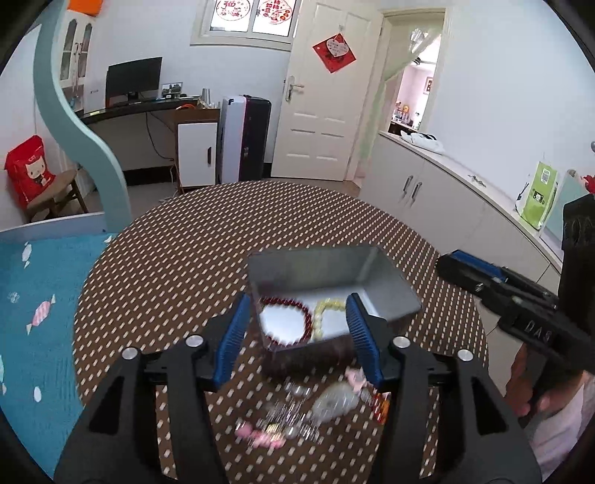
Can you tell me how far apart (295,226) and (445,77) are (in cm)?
169.8

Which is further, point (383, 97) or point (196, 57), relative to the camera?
point (383, 97)

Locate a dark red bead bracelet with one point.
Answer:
(285, 320)

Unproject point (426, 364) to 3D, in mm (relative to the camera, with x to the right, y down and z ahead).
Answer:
(44, 43, 61)

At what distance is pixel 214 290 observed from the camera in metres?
0.238

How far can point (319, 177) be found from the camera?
2.380 meters

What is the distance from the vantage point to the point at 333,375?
18.4 cm

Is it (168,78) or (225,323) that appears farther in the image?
(168,78)

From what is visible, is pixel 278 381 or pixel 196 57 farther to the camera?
pixel 196 57

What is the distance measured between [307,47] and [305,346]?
2.209 m

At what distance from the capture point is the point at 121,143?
4.961 ft

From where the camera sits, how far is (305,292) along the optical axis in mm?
257

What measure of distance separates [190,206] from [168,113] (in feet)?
6.103

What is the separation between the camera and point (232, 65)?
4.862ft

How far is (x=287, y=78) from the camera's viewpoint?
1.635 meters

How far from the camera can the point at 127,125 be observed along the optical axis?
1.440 m

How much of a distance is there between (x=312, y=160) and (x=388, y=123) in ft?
3.377

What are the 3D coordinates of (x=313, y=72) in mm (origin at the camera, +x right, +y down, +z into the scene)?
(135, -1502, 1646)
